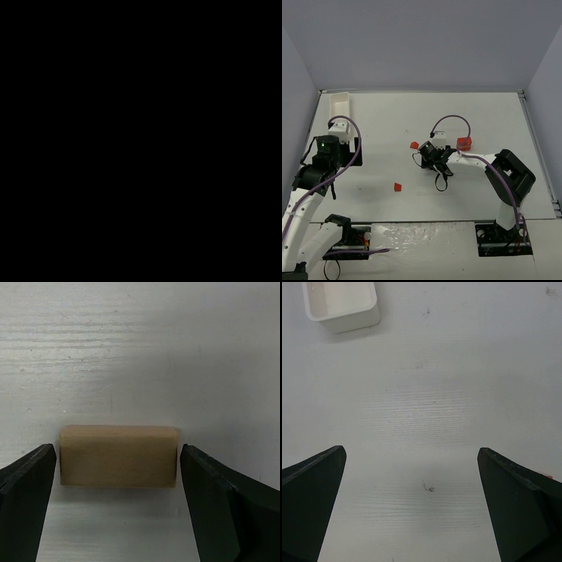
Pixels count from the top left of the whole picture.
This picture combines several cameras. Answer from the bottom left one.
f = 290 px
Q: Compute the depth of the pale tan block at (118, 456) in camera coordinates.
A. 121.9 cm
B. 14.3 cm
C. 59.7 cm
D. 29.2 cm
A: B
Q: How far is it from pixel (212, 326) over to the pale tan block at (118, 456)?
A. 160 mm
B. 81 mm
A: B
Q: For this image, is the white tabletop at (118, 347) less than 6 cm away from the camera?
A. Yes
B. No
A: B
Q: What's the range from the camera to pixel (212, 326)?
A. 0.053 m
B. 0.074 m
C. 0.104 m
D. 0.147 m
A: D
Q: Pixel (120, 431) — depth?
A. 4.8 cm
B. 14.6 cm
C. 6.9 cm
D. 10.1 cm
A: B
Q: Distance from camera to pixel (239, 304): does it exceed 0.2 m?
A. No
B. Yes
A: A
